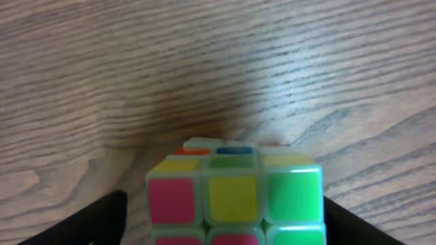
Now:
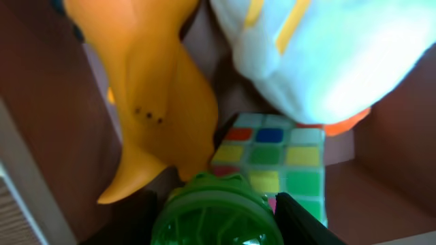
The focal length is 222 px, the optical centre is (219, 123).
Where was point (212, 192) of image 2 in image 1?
out of view
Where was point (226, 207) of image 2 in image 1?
moved
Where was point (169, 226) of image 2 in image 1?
moved
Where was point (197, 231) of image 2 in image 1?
moved
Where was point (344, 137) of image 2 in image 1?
out of view
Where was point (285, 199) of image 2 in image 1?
on the gripper
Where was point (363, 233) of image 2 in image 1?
out of view
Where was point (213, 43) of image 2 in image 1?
out of view
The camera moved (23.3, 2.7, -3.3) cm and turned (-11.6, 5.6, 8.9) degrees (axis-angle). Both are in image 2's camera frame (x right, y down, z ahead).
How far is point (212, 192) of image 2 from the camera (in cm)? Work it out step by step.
Match in image 1: out of view, so can't triangulate
Estimated depth ≈ 7.8 cm
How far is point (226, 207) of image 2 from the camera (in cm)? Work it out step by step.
Match in image 1: it moved, so can't triangulate
Estimated depth ≈ 7.5 cm
